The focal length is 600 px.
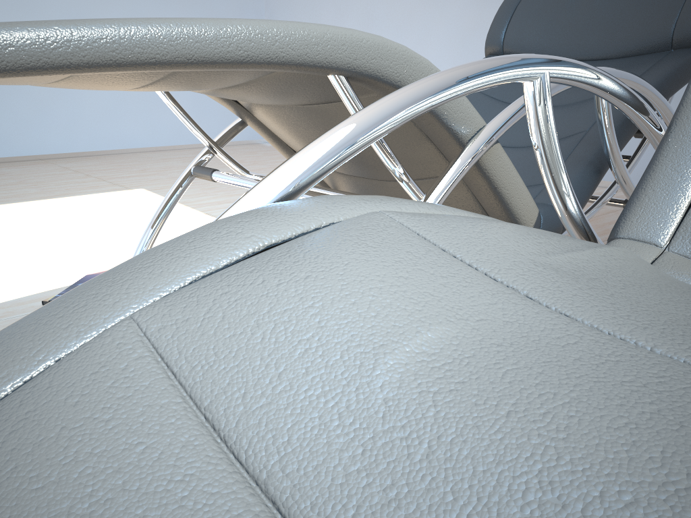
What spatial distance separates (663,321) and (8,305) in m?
1.86

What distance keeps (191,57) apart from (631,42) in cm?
153

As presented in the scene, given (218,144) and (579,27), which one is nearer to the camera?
(218,144)

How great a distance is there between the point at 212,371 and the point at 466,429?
0.12 m

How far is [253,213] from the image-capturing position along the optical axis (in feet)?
1.40

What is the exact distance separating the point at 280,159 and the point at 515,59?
4.52 metres

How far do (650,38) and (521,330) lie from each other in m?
1.76

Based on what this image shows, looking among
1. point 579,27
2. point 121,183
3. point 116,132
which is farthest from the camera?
point 116,132

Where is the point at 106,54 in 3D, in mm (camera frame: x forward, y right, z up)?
(653, -260, 223)

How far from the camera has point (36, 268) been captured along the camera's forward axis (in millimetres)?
2121

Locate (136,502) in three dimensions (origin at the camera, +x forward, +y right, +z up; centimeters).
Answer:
(23, -8, -9)

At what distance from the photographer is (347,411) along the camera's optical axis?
0.82 ft

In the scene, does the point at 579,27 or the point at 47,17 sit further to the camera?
the point at 47,17

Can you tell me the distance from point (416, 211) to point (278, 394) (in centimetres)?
26

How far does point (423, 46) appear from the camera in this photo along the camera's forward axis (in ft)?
15.3

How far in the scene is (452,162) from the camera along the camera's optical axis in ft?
3.29

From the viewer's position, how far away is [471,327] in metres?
0.29

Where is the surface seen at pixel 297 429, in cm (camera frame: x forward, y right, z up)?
(25, -2, -7)

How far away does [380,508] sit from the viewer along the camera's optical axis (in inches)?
8.4

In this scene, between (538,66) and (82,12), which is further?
(82,12)

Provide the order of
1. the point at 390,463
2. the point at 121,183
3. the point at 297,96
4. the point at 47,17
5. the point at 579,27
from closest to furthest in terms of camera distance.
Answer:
the point at 390,463, the point at 297,96, the point at 579,27, the point at 121,183, the point at 47,17

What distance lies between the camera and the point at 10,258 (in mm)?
2231

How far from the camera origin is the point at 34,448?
0.82ft
